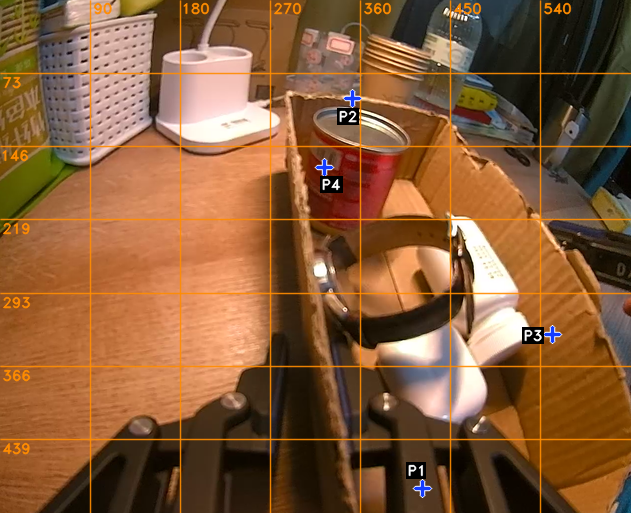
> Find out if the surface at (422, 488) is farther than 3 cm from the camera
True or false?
True.
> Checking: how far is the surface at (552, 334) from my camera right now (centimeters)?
About 11.5 cm.
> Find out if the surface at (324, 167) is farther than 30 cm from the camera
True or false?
False.
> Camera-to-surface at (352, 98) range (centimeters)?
About 19.7 cm.
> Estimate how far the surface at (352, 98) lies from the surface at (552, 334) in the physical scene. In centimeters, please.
About 19.5 cm.
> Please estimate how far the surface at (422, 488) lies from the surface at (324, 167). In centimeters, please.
About 14.6 cm.
